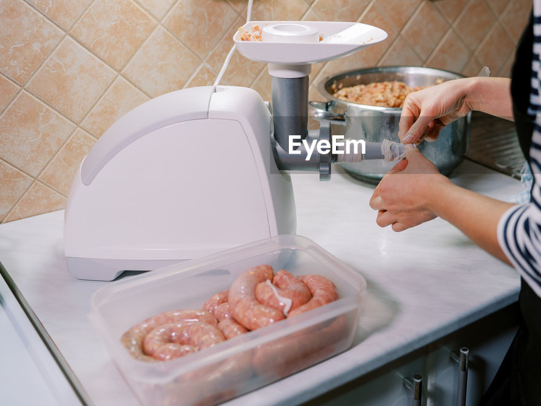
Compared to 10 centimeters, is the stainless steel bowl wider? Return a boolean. true
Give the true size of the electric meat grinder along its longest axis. about 46.7 centimeters
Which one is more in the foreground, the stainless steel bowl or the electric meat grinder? the electric meat grinder
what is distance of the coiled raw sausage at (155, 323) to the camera about 89.2 centimeters
